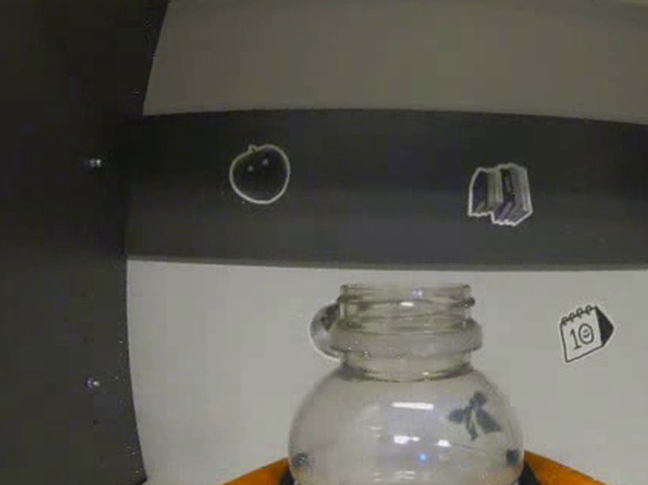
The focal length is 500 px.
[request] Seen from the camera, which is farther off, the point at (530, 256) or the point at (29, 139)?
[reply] The point at (530, 256)
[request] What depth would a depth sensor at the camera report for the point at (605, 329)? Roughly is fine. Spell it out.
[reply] Twenty-eight centimetres
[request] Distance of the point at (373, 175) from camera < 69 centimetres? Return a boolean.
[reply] True
